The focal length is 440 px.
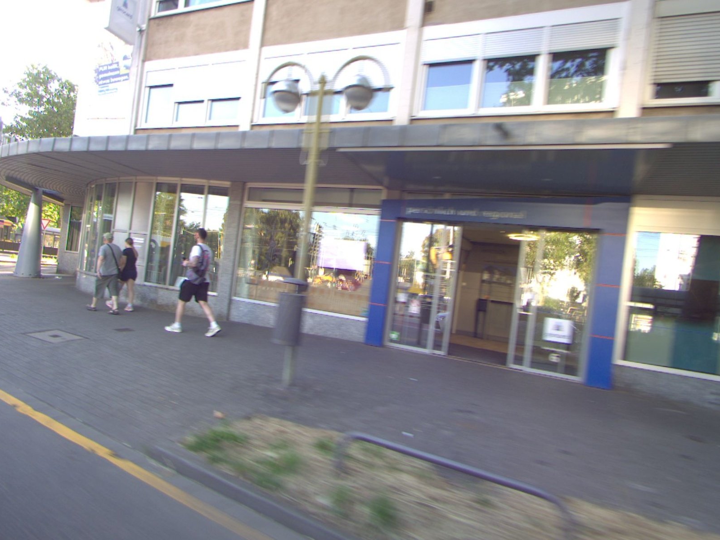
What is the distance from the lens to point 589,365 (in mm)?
7057

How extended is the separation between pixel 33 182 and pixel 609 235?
52.0 ft

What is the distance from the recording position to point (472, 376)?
6.93m

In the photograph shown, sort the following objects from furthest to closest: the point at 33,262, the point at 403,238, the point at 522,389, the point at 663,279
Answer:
the point at 33,262
the point at 403,238
the point at 663,279
the point at 522,389

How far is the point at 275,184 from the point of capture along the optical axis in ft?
31.5

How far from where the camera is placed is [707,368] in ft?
23.0

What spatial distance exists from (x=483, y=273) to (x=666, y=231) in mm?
6302

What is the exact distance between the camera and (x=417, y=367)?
715 cm

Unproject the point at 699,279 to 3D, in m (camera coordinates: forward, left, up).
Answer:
(7.15, -5.22, -0.14)

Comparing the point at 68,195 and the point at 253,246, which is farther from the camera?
the point at 68,195

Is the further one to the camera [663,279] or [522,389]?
[663,279]

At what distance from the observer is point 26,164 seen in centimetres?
1076

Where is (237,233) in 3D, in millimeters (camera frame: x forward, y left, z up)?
(9853, 2753, 786)

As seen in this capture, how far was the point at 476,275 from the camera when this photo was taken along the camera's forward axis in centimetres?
1330

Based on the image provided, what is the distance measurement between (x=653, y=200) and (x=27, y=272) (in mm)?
18352

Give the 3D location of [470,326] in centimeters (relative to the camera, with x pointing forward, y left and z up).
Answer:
(1324, -324, -160)

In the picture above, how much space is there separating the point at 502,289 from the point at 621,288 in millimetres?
5928

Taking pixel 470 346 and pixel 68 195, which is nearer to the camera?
pixel 470 346

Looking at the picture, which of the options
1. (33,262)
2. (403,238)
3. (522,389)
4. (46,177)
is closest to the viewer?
(522,389)

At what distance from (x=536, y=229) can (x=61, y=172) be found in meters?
11.5

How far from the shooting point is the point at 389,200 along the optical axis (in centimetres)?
860

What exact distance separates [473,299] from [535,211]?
6.04 metres

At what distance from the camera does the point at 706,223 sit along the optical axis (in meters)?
6.85
